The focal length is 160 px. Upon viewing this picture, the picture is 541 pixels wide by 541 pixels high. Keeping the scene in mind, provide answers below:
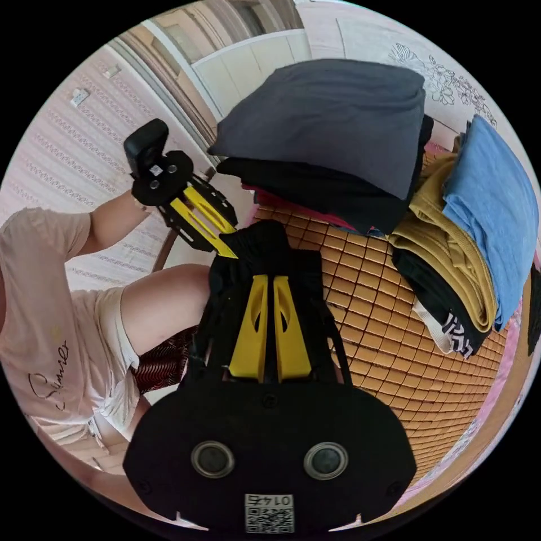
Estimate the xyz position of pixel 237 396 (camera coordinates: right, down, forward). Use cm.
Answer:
(-1.1, 4.2, 4.4)

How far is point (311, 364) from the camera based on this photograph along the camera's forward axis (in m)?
0.060

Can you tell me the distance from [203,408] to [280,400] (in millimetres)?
27

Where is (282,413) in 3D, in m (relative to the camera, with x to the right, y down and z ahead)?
(0.004, 0.045, 0.040)

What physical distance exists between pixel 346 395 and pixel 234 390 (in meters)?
0.040

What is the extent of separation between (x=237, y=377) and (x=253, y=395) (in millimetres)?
14

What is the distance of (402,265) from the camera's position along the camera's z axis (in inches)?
7.57

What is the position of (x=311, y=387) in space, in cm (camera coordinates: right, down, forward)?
(1.5, 4.0, 4.7)

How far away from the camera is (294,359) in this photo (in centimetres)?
6.3

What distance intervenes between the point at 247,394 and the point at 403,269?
10.42 inches

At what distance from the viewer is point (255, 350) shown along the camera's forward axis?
0.219 ft

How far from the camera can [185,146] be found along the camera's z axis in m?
0.882

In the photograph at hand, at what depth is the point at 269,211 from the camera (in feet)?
1.029

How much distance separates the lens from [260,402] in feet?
0.141

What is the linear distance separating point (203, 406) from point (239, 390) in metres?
0.014

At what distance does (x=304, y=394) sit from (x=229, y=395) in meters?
0.026

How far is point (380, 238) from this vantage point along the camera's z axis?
24.0cm

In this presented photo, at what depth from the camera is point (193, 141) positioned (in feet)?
2.971
